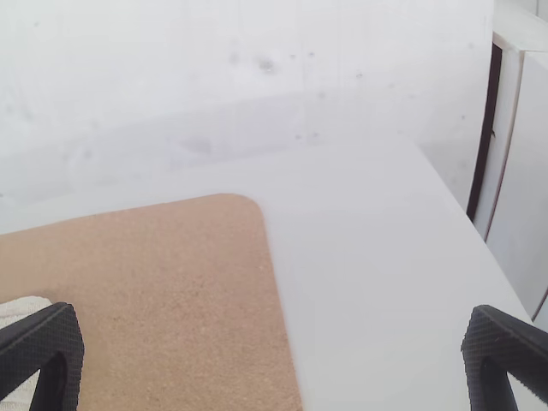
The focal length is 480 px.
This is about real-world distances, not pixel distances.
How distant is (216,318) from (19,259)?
0.227m

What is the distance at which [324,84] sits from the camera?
734 millimetres

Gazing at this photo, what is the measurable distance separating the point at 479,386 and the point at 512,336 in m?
0.019

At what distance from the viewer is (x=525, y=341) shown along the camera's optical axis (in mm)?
71

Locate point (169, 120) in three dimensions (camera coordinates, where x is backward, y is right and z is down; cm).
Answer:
(-73.6, -18.0, -15.6)

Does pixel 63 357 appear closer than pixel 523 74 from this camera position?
Yes

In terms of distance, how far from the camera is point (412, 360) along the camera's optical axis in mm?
300

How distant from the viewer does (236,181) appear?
473 millimetres

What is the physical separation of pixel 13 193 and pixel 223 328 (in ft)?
2.169

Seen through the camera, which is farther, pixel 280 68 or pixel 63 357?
pixel 280 68

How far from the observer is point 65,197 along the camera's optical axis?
48.0 cm

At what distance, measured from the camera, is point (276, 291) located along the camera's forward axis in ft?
1.169

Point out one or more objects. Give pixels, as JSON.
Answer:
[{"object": "towel", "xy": [18, 396]}]

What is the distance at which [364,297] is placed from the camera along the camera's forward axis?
34.8 centimetres

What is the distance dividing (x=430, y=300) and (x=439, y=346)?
0.043 m

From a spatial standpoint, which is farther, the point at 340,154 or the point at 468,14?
the point at 468,14

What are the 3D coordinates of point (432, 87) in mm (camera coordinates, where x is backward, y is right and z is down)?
(-762, 267, -225)

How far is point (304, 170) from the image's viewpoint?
0.477 m
